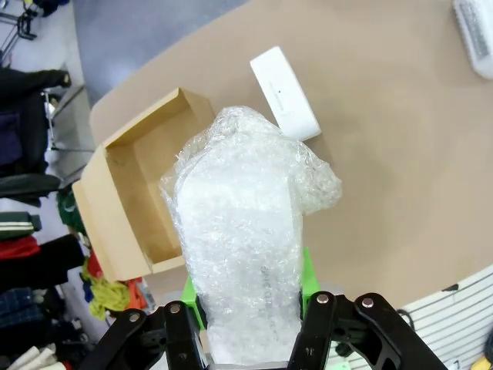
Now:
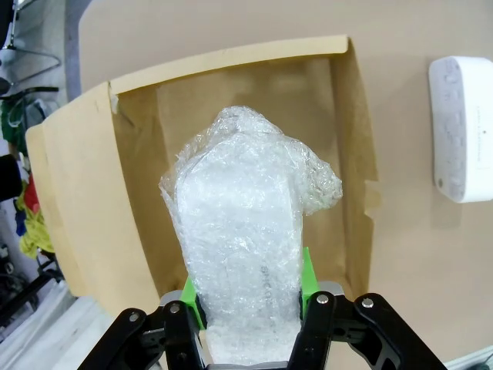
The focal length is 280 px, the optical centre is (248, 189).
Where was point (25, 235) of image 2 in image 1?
[92, 300]
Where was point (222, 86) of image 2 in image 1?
[160, 134]
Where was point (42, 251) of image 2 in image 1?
[110, 313]
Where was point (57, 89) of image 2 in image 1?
hidden
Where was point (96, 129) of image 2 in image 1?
[101, 168]
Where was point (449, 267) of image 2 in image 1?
[346, 201]
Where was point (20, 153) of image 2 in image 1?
[79, 233]
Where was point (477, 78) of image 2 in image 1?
[261, 66]
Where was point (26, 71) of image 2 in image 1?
[71, 167]
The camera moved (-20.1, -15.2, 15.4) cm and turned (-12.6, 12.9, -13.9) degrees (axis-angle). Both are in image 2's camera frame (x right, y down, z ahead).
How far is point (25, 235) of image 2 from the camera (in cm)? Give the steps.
Match in image 1: (92, 300)
Lens distortion: too large to triangulate
Estimated depth ≈ 116.1 cm
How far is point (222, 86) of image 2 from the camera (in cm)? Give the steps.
Match in image 1: (160, 134)
Lens distortion: too large to triangulate
Estimated depth ≈ 26.2 cm
